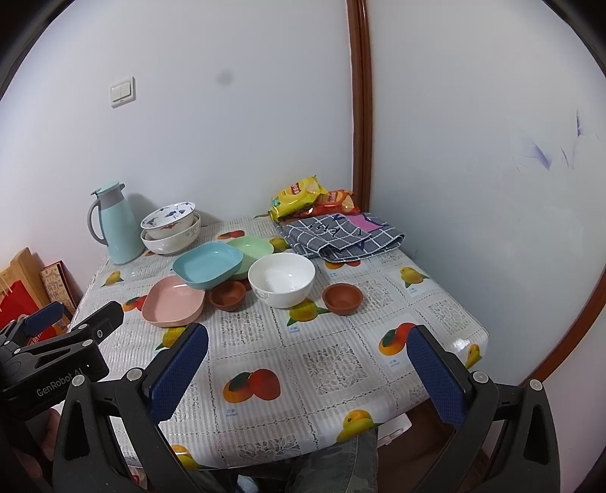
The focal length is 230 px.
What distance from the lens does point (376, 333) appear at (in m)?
0.367

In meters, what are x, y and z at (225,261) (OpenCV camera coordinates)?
(-0.179, 0.006, 0.486)

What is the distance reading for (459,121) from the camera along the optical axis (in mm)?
389

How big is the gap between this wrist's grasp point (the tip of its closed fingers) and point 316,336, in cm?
25.6

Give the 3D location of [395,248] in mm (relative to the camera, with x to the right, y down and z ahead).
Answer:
(221, -26, 565)

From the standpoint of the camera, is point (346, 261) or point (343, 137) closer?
point (346, 261)

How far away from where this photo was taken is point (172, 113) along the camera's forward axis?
0.526 m

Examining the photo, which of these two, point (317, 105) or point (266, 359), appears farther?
point (317, 105)

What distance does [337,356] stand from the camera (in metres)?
0.335

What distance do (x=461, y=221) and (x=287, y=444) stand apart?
22.66 inches

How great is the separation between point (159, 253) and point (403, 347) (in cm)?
63.5

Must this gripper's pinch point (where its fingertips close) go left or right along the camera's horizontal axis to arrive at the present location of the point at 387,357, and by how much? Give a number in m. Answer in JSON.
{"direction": "right", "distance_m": 0.122}

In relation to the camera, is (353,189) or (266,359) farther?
(353,189)

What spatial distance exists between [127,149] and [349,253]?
2.479ft

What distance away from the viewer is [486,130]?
329 millimetres

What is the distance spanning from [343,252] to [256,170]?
426mm

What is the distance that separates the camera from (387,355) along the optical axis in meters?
0.327

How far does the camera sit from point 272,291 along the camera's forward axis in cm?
45.4

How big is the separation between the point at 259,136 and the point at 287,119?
0.111 meters

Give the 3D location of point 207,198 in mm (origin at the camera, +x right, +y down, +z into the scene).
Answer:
(-336, -200, 712)

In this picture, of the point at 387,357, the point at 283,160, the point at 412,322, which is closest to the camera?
the point at 387,357

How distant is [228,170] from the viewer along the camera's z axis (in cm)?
69.4

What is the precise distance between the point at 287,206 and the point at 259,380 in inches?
19.86

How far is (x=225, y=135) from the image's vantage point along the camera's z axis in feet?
2.078

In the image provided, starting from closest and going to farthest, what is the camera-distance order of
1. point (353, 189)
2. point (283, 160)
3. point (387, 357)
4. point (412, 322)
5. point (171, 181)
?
point (387, 357)
point (412, 322)
point (171, 181)
point (283, 160)
point (353, 189)

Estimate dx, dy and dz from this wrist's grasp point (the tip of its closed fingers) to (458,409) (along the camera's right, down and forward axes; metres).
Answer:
(0.052, 0.016, -0.073)

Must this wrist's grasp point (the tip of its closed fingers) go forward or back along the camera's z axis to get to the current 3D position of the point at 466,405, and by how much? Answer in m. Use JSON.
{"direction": "back", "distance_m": 0.075}
